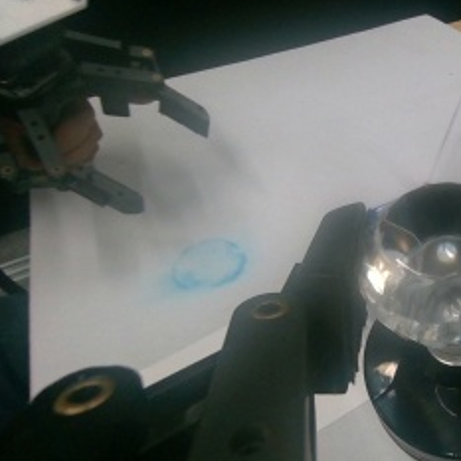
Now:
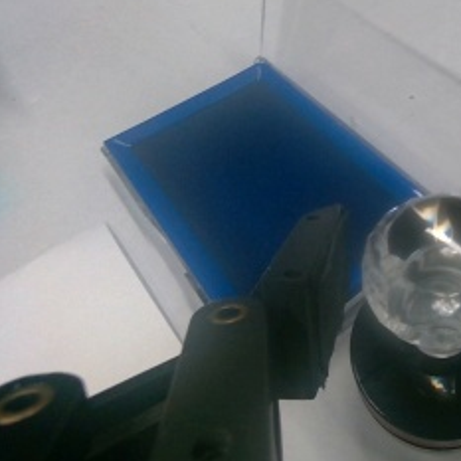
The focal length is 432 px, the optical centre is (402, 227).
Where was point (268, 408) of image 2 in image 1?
on the gripper
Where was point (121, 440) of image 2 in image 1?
on the gripper
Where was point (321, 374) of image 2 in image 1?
on the gripper
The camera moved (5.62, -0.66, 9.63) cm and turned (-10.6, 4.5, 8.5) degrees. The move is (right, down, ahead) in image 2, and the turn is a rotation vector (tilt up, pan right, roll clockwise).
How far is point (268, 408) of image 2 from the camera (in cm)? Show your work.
Same point in image 1: it moves with the camera, so can't triangulate
Depth: about 5.2 cm
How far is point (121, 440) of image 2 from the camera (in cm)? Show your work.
Same point in image 1: it moves with the camera, so can't triangulate
Depth: about 5.9 cm
